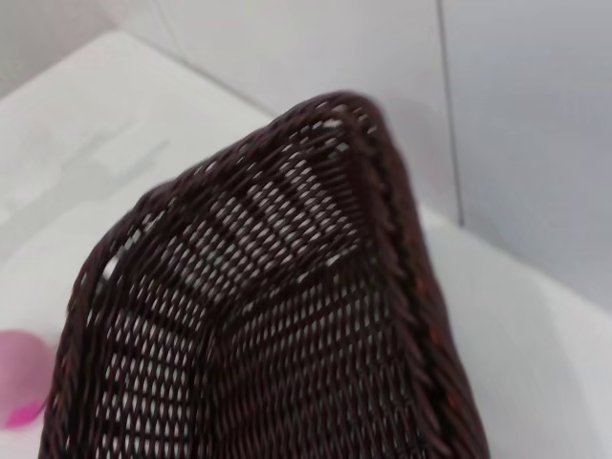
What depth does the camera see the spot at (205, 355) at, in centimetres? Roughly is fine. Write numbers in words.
forty-two centimetres
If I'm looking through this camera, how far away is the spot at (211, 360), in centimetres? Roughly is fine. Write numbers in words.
forty-two centimetres
